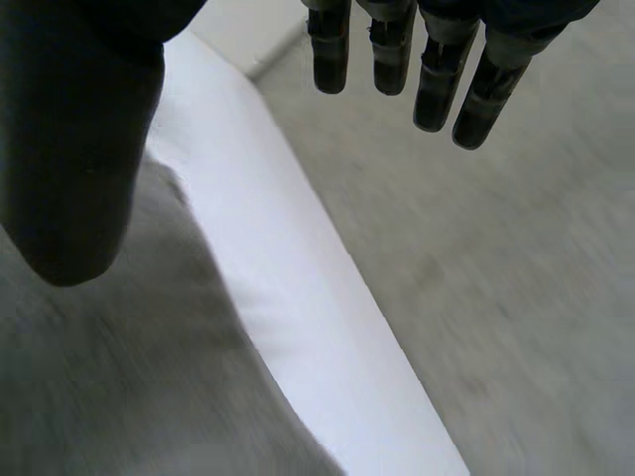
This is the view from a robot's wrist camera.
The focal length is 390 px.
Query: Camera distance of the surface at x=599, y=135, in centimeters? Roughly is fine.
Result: Roughly 56 centimeters
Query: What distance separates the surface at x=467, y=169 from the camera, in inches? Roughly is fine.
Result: Roughly 25 inches
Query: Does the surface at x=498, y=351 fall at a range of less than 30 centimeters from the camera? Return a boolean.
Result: False
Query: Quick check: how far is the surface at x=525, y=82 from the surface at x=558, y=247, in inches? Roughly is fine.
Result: Roughly 11 inches
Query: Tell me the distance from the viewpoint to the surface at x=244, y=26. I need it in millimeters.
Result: Roughly 799 millimeters
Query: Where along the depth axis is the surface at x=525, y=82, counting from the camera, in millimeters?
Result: Roughly 623 millimeters
